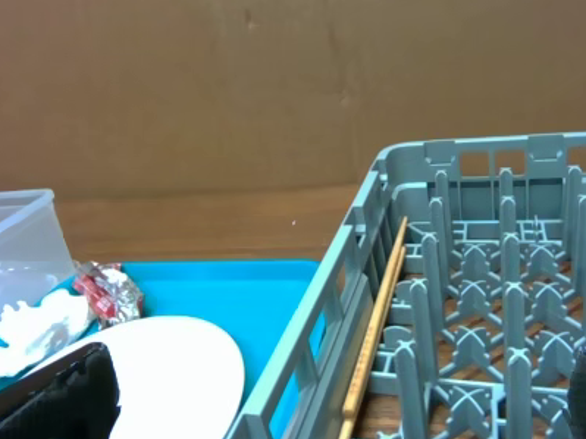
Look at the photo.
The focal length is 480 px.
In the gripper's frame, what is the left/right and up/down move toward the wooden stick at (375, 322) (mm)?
23 right, then 151 down
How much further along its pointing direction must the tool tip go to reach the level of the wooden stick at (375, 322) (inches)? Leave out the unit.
7.8
